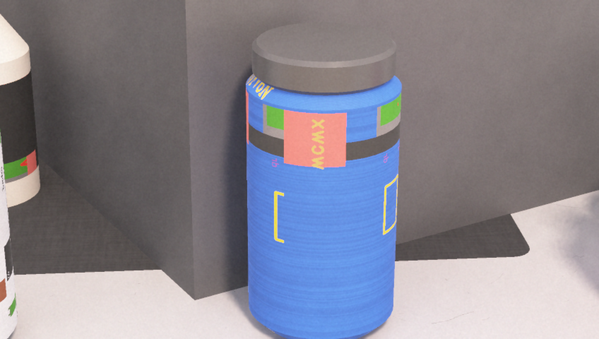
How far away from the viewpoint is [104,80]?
0.667 m

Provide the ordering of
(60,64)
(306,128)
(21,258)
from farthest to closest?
(60,64) → (21,258) → (306,128)

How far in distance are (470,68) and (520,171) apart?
7.9 cm

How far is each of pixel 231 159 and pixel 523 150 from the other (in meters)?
0.188

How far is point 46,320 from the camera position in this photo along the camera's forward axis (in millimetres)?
602

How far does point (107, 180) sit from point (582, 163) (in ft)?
0.900

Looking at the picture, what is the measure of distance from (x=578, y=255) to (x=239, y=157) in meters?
0.195

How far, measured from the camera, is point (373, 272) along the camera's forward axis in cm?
57.1

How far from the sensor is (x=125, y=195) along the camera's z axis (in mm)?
675

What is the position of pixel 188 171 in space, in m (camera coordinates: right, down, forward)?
(-0.052, 0.001, 0.596)

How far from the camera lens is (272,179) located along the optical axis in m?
0.553

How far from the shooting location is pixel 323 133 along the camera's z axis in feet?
1.758

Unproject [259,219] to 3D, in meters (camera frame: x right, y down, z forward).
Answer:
(-0.018, 0.023, 0.568)

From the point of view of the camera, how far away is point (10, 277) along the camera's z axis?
57.3 centimetres

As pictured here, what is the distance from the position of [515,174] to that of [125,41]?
9.15 inches

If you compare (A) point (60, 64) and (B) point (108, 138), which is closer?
(B) point (108, 138)

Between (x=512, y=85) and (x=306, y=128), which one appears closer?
(x=306, y=128)

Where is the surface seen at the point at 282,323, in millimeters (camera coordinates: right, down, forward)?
(-8, 71, 577)

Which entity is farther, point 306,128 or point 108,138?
point 108,138

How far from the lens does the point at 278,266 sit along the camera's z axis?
0.567 metres

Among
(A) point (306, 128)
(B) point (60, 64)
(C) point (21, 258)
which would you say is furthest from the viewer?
(B) point (60, 64)

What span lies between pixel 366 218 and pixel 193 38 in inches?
4.47

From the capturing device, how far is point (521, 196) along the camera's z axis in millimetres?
717
